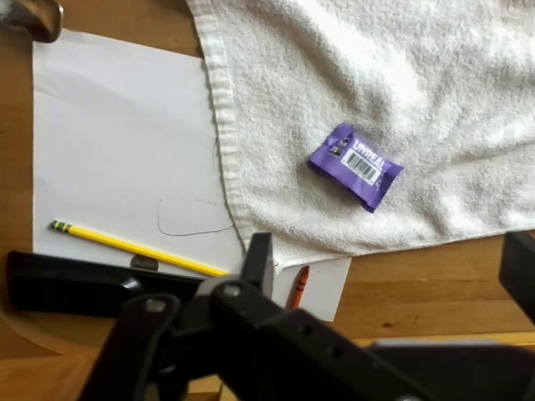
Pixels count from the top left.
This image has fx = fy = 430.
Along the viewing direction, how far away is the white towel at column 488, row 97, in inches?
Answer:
13.8 inches
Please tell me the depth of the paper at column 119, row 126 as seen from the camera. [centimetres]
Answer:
34.5 centimetres
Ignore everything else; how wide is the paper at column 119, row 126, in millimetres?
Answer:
149 millimetres
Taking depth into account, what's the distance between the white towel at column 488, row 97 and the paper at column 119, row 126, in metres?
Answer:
0.300 metres
